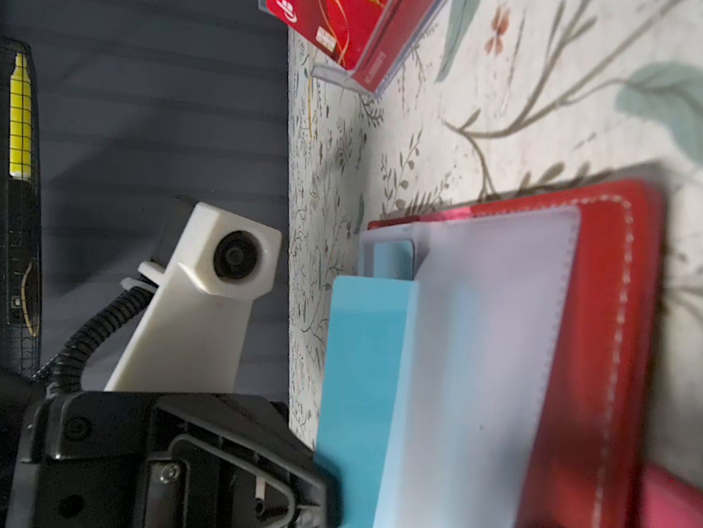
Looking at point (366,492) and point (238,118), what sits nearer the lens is point (366,492).
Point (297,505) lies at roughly 5 in from the camera.
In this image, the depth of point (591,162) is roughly 3 in.
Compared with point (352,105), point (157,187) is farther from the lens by 16 in.
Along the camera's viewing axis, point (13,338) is 26 in out.
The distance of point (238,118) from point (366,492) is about 26 in.
